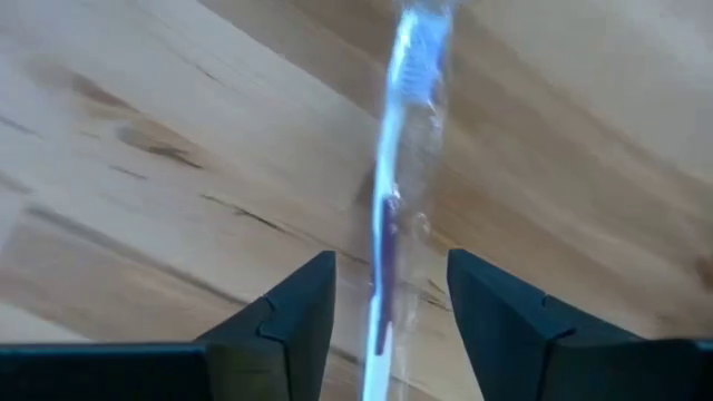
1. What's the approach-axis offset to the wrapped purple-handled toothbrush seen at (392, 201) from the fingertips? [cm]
3.7 centimetres.
